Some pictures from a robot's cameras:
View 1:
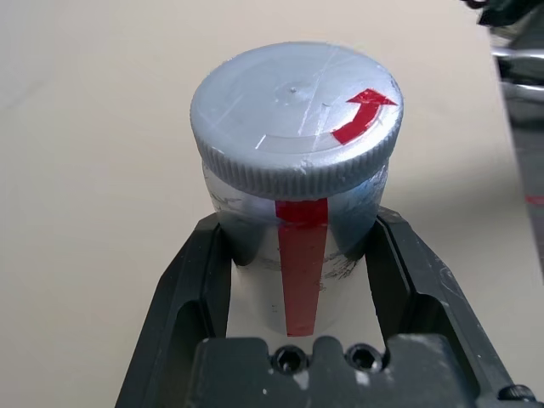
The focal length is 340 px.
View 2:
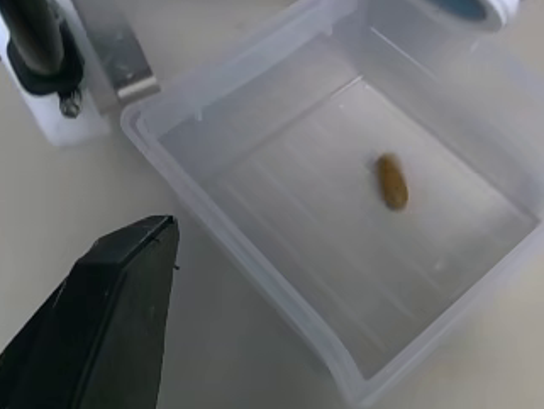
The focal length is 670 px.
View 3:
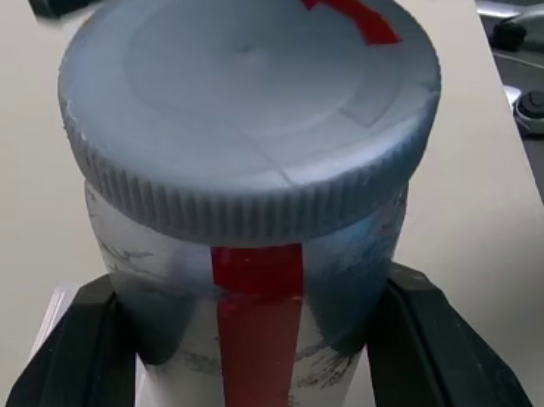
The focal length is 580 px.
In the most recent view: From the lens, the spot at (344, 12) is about 85 millimetres away.
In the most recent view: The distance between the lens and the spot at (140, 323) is 95 millimetres.
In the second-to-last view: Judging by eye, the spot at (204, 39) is 276 millimetres from the camera.
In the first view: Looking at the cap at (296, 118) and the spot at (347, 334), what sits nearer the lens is the cap at (296, 118).
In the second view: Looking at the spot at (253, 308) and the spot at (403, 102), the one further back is the spot at (403, 102).
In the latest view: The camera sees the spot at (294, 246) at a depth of 73 millimetres.
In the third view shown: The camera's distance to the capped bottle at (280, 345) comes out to 89 millimetres.
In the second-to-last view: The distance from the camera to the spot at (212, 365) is 202 millimetres.
